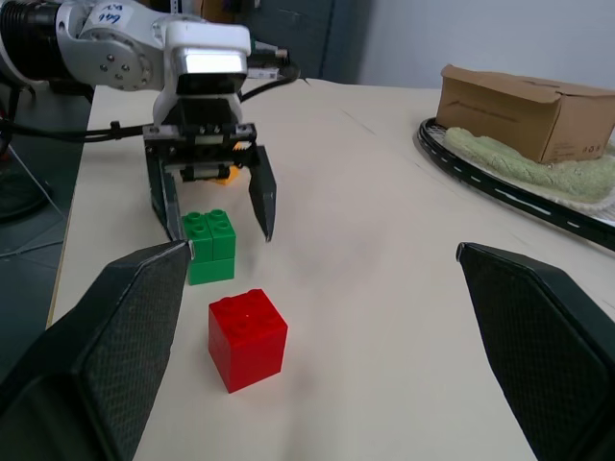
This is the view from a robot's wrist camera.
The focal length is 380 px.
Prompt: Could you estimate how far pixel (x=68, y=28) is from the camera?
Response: 264 millimetres

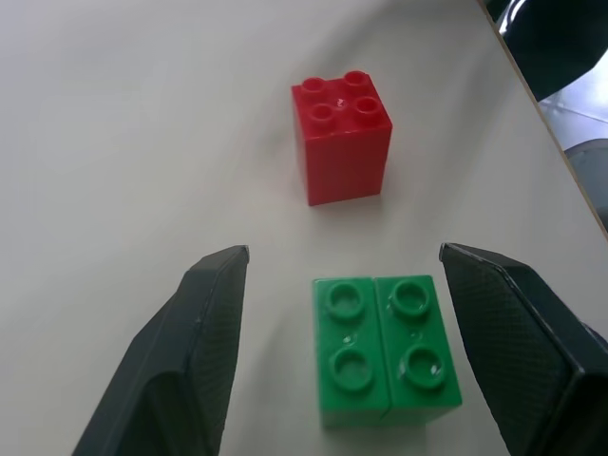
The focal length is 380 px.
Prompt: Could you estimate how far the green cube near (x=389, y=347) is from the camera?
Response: 90 millimetres

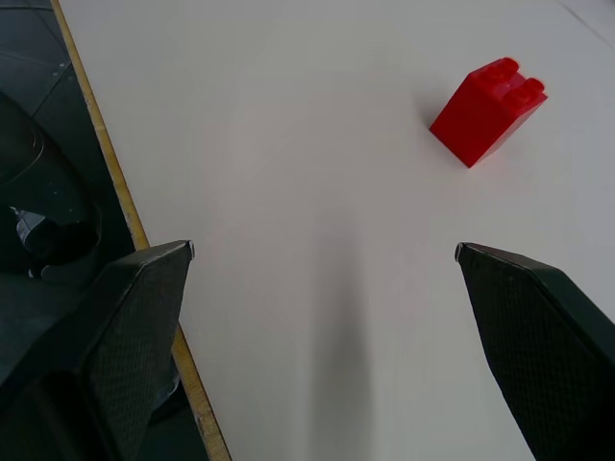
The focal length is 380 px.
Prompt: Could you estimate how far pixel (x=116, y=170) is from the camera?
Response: 161 millimetres

